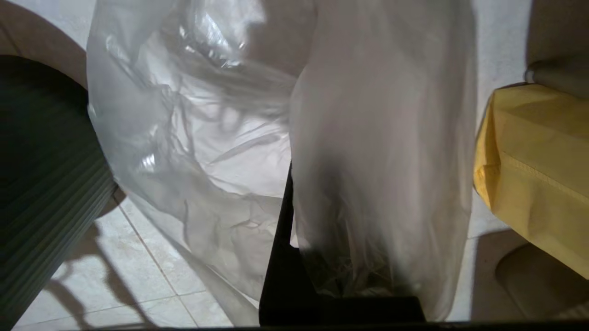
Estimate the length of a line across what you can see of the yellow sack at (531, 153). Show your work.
Physical size ≈ 17.3 cm
Opposite edges: (531, 84), (531, 242)
Size in pixels = 242 - 84 = 158 px
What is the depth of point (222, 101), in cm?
27.9
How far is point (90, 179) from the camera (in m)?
0.295
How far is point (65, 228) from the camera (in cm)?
26.4
